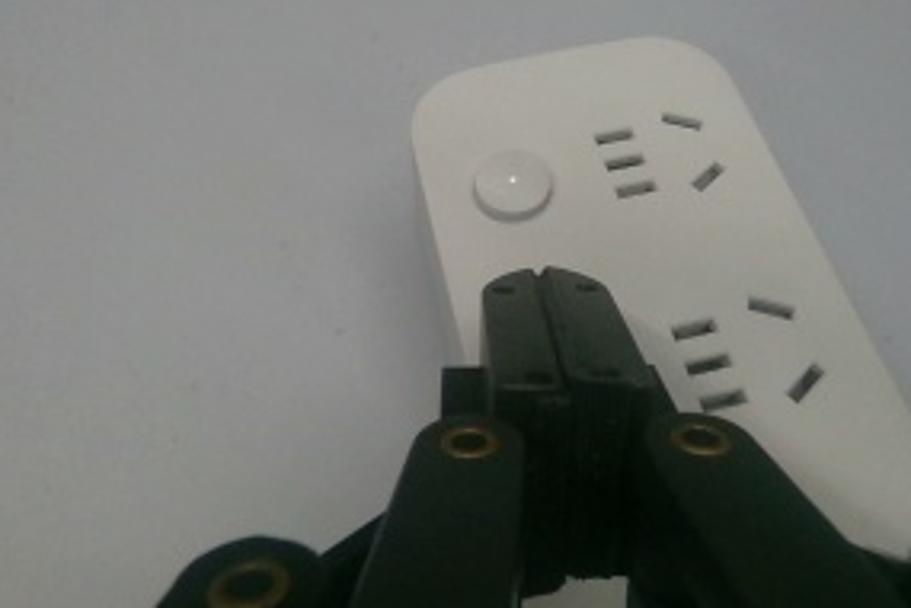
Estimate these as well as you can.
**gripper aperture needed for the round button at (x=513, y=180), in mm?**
15 mm.

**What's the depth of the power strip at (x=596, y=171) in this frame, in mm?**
142 mm.

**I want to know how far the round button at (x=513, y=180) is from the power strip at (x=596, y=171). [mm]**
18 mm.

